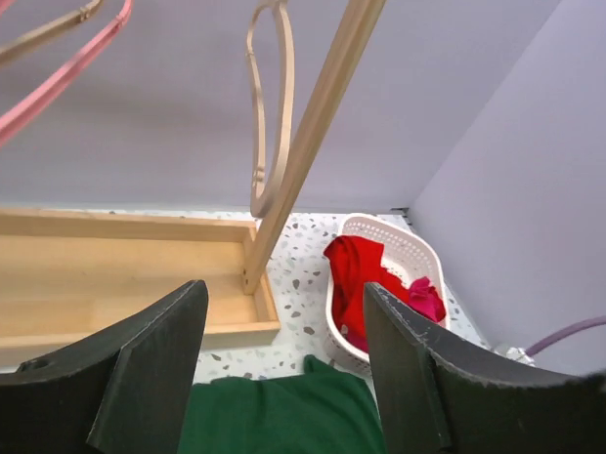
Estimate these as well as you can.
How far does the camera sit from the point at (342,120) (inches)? 31.4 inches
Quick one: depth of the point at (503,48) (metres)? 0.795 metres
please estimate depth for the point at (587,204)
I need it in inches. 27.3 inches
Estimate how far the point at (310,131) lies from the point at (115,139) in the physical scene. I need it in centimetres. 39.1 centimetres
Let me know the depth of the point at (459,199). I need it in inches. 37.7 inches
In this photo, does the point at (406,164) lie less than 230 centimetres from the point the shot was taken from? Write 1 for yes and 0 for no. 1
